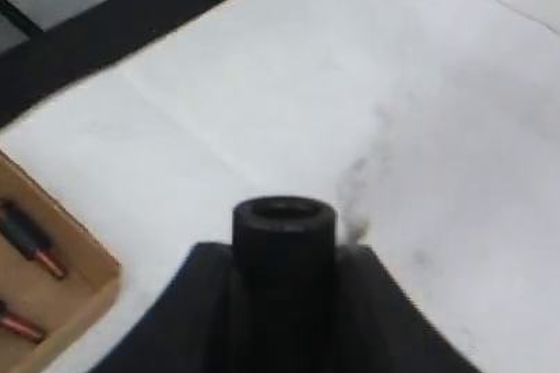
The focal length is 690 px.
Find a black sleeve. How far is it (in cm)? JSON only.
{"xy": [282, 323], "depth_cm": 10.6}
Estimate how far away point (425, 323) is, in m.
0.090
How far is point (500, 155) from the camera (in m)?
0.646
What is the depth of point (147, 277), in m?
0.485
